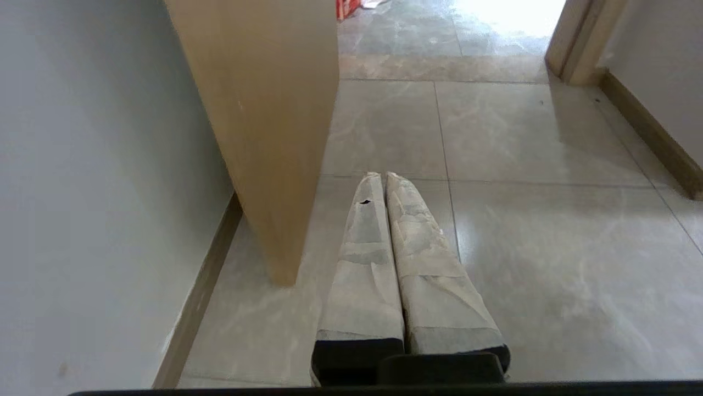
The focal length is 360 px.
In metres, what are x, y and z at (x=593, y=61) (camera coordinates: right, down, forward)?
(0.953, -0.558, 1.400)

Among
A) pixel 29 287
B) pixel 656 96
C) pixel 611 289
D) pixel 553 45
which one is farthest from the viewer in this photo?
pixel 553 45

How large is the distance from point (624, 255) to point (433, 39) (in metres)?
1.357

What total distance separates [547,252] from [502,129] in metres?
0.532

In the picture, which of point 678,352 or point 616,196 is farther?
point 616,196

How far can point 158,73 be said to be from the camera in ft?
2.068

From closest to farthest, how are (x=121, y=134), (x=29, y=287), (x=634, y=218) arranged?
(x=29, y=287)
(x=121, y=134)
(x=634, y=218)

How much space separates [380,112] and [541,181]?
0.613 meters

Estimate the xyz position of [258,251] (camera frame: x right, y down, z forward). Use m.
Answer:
(-0.244, 0.126, 0.937)

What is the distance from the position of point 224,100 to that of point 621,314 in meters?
0.921

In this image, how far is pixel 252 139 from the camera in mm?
540

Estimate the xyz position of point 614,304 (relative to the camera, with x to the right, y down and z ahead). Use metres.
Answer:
(0.599, 0.231, 0.813)

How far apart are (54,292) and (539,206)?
108.0 cm

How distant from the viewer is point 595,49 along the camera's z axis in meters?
1.369

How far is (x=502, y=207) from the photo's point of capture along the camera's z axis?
3.353 feet

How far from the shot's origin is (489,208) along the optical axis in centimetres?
102.3

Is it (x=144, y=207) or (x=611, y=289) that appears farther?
(x=611, y=289)

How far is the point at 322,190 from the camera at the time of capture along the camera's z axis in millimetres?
1086

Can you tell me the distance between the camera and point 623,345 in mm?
748

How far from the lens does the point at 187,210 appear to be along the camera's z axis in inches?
29.61

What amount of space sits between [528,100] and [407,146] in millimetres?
574

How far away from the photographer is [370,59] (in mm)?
1676

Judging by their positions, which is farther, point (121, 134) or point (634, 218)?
point (634, 218)
